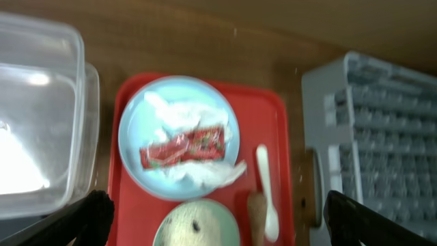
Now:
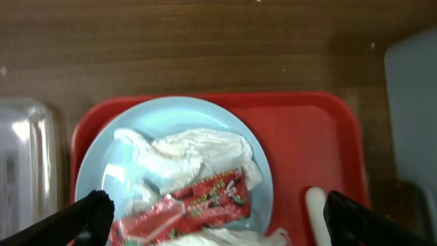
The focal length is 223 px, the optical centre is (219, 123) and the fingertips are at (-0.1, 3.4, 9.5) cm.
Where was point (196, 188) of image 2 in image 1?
[196, 134]
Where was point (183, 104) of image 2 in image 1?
[190, 82]
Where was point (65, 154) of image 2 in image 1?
[105, 107]
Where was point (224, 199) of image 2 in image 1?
[211, 145]
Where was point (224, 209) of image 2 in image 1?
[210, 151]
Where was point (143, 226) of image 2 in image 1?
[161, 153]
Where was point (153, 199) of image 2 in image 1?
[168, 139]
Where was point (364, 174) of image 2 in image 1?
[288, 141]
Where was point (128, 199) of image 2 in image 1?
[149, 138]
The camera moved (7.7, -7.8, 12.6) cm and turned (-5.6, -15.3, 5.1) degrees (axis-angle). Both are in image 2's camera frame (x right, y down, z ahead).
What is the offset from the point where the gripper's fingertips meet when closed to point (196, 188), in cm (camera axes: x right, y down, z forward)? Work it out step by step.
Same point in image 1: (196, 134)
Lens distortion: small
Corrected for the turn = (196, 134) rotated by (5.6, 15.3, -5.1) degrees = (256, 111)
Parallax in y = 111 − 188 = -77 px
Pixels from centre = 111 − 123 = -12 px
Depth = (focal length × move down − pixels from centre × move ahead) / parallax = (223 × (-7.8) − (-12) × 12.6) / (-77) = (-1739.4 − (-151.2)) / (-77) = -1588.2 / (-77) = 20.6 cm
Right of the camera = (x − centre x) × depth / focal length = (196 − 219) × 20.6 / 223 = -2.1 cm
Down from the camera = (y − centre y) × depth / focal length = (188 − 123) × 20.6 / 223 = 6.0 cm
Offset = (right, down, depth) − fingertips = (-2.1, 6.0, 20.6) − (-0.1, 3.4, 9.5) = (-2.0, 2.6, 11.1) cm
Would the fingertips close on that exact spot? no
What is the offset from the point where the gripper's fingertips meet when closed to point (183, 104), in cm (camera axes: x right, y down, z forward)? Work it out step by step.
Same point in image 1: (190, 82)
Lens distortion: small
Corrected for the turn = (190, 82) rotated by (5.6, 15.3, -5.1) degrees = (245, 59)
Parallax in x = 245 − 183 = 62 px
Pixels from centre = 245 − 219 = 26 px
Depth = (focal length × move right − pixels from centre × move ahead) / parallax = (223 × 7.7 − 26 × 12.6) / 62 = (1717.1 − 327.6) / 62 = 1389.5 / 62 = 22.4 cm
Right of the camera = (x − centre x) × depth / focal length = (183 − 219) × 22.4 / 223 = -3.6 cm
Down from the camera = (y − centre y) × depth / focal length = (104 − 123) × 22.4 / 223 = -1.9 cm
Offset = (right, down, depth) − fingertips = (-3.6, -1.9, 22.4) − (-0.1, 3.4, 9.5) = (-3.5, -5.3, 12.9) cm
Would the fingertips close on that exact spot? no
